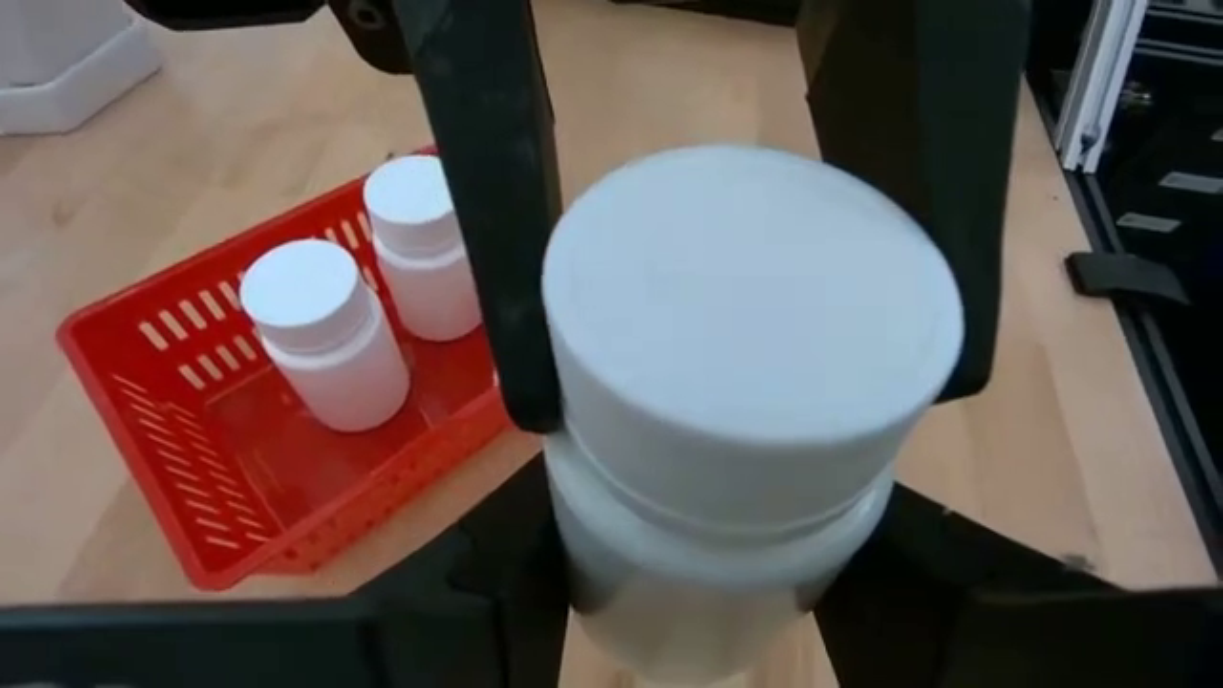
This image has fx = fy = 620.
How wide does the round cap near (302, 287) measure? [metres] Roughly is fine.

0.03 m or so.

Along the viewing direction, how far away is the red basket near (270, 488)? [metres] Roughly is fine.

0.23 m or so.

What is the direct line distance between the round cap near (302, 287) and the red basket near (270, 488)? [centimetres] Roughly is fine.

About 8 cm, straight-line.

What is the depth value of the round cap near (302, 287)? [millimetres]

That's 193 mm.

